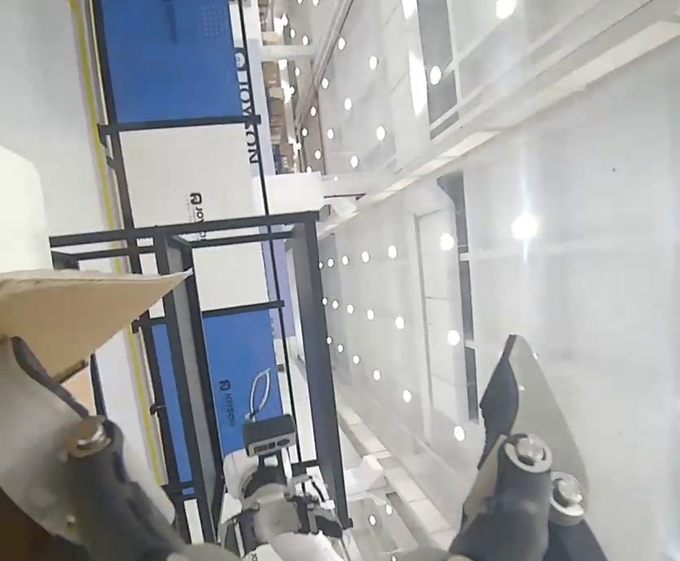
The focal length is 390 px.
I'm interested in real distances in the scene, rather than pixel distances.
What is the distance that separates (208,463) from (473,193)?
5156mm

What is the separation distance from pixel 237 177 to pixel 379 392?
4.78 metres

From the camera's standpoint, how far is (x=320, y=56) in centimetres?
570.9

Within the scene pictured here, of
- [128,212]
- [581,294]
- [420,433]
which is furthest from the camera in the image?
[420,433]

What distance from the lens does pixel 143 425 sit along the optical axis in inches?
109.65

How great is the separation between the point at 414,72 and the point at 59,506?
19.102 feet

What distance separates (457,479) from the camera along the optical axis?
5484mm

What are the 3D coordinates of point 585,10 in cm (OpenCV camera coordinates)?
(232.2, -254.5, 388.9)

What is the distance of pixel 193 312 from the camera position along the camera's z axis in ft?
3.69

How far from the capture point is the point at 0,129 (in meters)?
1.54

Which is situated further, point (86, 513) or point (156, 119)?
point (156, 119)

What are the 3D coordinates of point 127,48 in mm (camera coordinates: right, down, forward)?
(-1502, -1648, 2776)

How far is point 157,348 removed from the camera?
117.02 inches

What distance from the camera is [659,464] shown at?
153.89 inches

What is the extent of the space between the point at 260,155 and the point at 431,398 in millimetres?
4418

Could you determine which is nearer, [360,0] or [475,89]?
[475,89]

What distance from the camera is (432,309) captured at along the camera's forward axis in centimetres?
577.4

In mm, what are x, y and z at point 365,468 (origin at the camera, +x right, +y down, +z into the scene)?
(392, 2834, 5644)

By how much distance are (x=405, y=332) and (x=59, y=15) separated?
534.7 cm

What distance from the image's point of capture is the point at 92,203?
95.27 inches

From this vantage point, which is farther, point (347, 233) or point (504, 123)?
point (347, 233)

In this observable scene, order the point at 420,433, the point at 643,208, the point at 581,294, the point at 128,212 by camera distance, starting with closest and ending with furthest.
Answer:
the point at 128,212
the point at 643,208
the point at 581,294
the point at 420,433

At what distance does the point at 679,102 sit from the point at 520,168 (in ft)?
5.16
